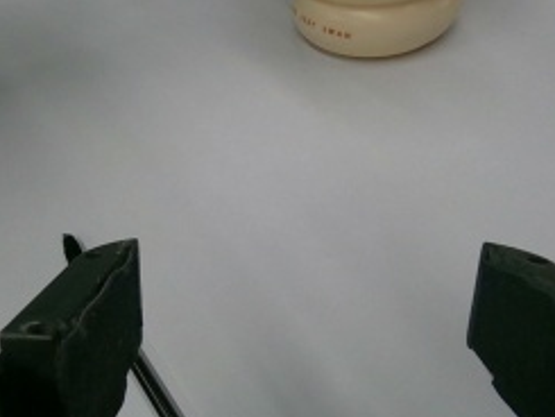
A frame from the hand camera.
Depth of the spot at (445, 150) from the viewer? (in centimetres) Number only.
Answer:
24.3
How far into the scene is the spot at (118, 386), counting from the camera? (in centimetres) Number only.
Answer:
8.2
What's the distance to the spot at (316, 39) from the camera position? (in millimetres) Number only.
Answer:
299
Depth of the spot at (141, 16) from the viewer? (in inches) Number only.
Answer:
14.6
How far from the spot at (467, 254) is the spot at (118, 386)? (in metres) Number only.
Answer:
0.160
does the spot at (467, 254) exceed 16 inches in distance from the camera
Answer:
no
